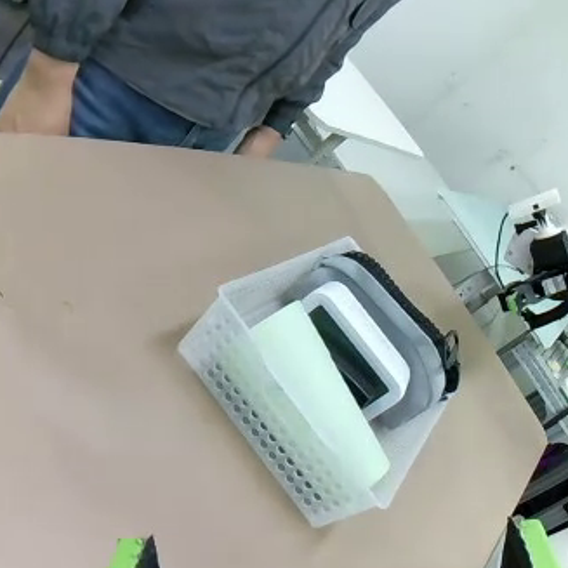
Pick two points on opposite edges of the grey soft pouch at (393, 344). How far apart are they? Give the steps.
Real span ≈ 18.1 cm
Edge pixels: (334, 256), (433, 403)
Span in the image = √((433 − 334)² + (403 − 256)²) = 177 px
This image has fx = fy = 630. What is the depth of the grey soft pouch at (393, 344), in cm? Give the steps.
Distance = focal length × real span ÷ span in the image = 630 × 18.1 ÷ 177 = 64.4 cm
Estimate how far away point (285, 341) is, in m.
0.51
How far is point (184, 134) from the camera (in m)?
0.76
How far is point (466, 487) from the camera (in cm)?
73.6
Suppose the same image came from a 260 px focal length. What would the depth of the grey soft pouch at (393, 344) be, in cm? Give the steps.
Distance = focal length × real span ÷ span in the image = 260 × 18.1 ÷ 177 = 26.6 cm
